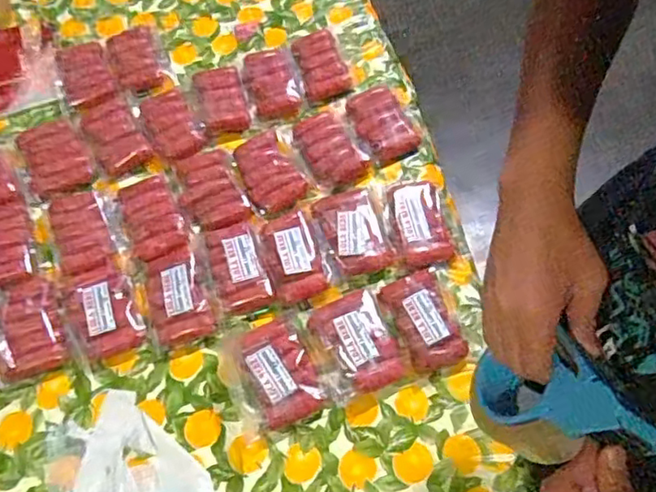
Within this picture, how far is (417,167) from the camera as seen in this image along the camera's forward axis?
0.905 meters

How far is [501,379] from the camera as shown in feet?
1.711

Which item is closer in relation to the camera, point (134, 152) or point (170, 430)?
point (170, 430)

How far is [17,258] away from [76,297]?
0.123 metres

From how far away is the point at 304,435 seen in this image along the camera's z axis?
74.5cm

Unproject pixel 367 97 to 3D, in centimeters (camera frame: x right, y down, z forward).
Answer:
(6.2, -23.0, 94.2)

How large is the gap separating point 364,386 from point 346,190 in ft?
0.964

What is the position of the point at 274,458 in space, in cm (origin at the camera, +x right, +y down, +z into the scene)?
(-6.5, 25.6, 73.5)

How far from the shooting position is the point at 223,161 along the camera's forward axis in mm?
920

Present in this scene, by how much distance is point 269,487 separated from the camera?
72.0 centimetres

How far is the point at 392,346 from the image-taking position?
0.762m

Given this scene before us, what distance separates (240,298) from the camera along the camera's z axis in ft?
2.694

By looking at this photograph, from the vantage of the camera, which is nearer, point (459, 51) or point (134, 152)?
point (134, 152)

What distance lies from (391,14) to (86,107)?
106.7 cm

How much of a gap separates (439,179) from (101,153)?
51.8 cm

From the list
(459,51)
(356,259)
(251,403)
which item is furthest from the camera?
(459,51)

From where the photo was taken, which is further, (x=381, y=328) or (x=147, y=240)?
(x=147, y=240)

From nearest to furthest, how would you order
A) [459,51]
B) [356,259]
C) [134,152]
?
[356,259]
[134,152]
[459,51]

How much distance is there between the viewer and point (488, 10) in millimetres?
1779

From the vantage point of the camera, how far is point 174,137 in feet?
3.118

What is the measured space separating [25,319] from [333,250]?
0.417 m

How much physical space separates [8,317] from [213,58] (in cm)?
51.8

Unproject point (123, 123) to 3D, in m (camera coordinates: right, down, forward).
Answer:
(-0.318, -0.192, 0.965)
